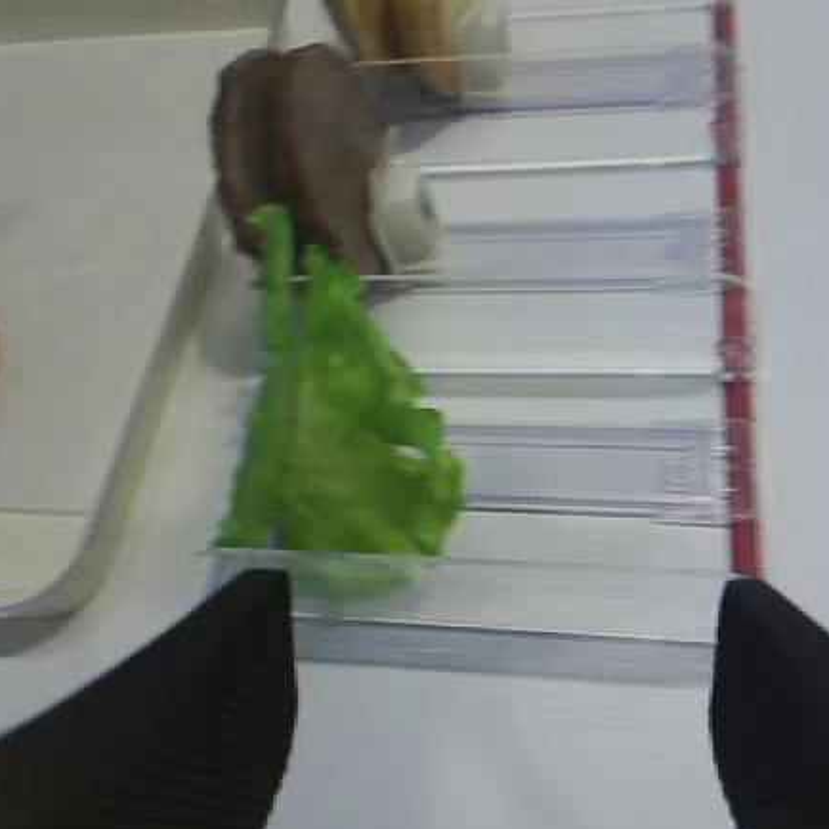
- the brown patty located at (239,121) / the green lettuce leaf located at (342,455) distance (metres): 0.126
